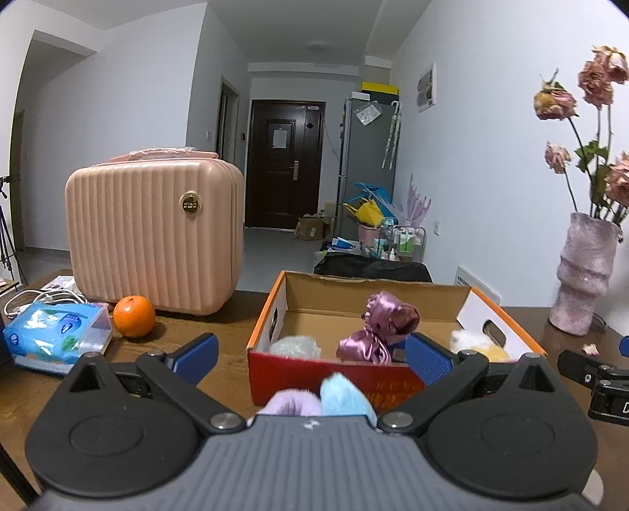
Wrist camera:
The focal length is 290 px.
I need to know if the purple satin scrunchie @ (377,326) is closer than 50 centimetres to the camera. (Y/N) Y
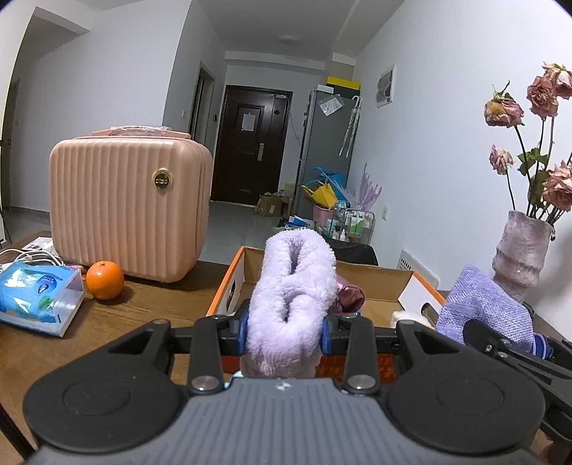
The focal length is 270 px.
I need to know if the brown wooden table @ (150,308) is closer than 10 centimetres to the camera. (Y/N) N
